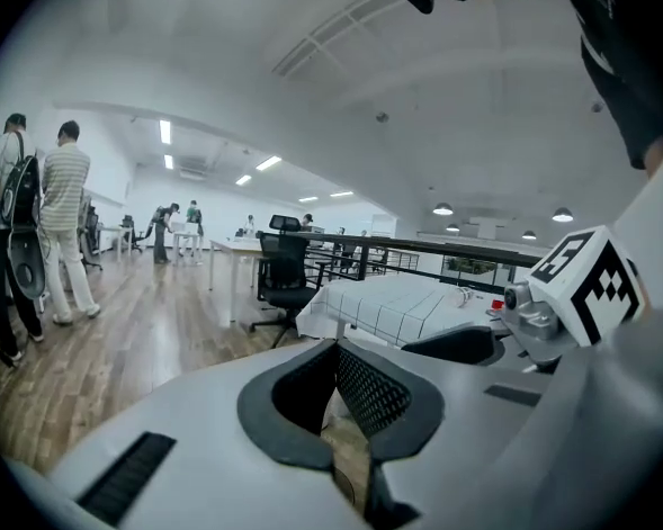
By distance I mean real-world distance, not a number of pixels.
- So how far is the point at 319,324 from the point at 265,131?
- That's roughly 264.3 centimeters.
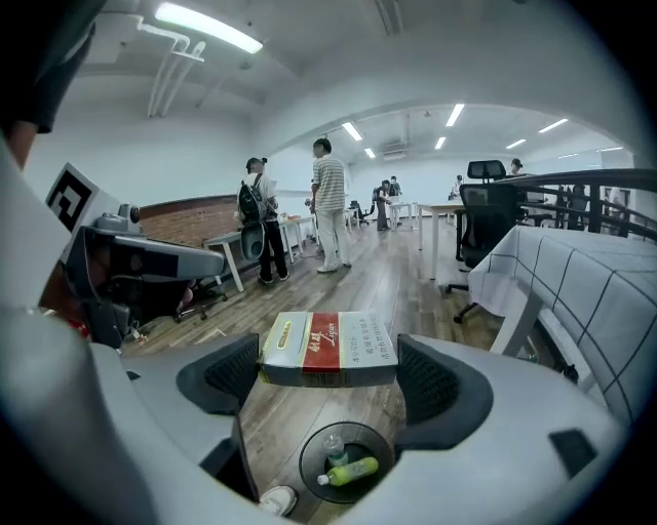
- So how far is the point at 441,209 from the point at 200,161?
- That's roughly 334.0 centimeters.
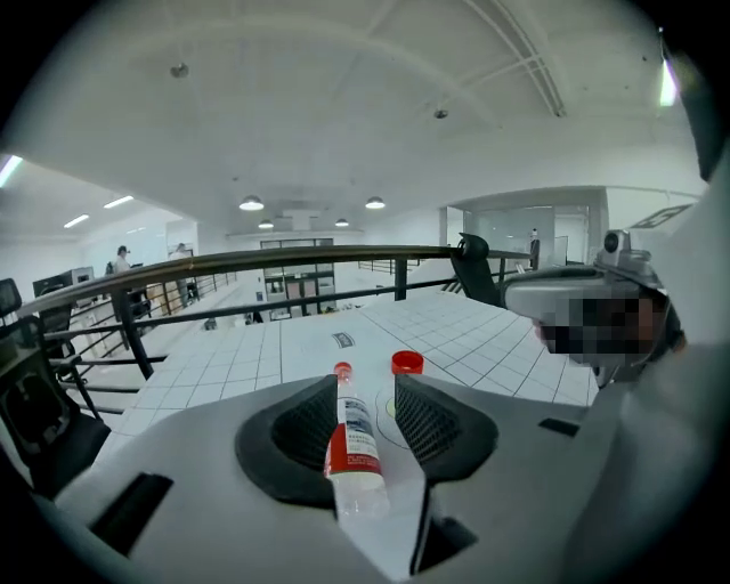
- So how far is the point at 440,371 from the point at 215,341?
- That's roughly 62.1 centimeters.
